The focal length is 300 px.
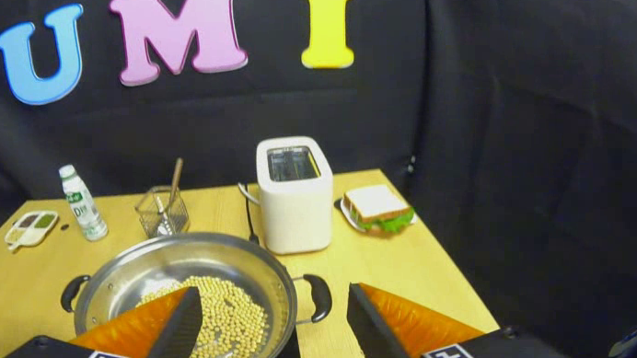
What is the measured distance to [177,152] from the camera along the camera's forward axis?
0.827 meters

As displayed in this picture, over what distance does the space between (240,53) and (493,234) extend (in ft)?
3.374

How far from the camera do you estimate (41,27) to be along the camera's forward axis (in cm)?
45.2

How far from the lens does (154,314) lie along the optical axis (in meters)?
0.104

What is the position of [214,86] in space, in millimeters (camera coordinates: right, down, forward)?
(-292, -301, 764)

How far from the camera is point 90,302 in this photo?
0.273m

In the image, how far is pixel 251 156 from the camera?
0.915 metres

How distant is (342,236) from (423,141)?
2.119 ft

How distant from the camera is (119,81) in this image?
654 millimetres

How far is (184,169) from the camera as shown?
2.832ft

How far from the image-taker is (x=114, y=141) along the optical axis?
73.4cm

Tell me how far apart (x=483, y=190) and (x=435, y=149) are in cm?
24.8

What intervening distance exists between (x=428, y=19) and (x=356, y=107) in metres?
0.464

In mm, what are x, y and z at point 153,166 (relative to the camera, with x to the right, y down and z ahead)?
(-515, -41, 822)

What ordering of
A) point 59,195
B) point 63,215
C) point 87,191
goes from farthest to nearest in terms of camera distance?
1. point 59,195
2. point 63,215
3. point 87,191

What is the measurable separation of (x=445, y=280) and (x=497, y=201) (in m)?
0.541

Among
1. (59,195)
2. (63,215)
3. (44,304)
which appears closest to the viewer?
(44,304)

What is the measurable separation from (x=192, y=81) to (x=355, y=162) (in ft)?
2.055

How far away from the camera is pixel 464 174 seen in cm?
94.0

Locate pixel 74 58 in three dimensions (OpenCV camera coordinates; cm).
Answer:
(-68.3, -39.0, 55.8)

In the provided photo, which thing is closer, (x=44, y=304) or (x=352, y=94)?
(x=44, y=304)

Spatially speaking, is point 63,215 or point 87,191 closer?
point 87,191

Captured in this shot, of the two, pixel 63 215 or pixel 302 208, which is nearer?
pixel 302 208
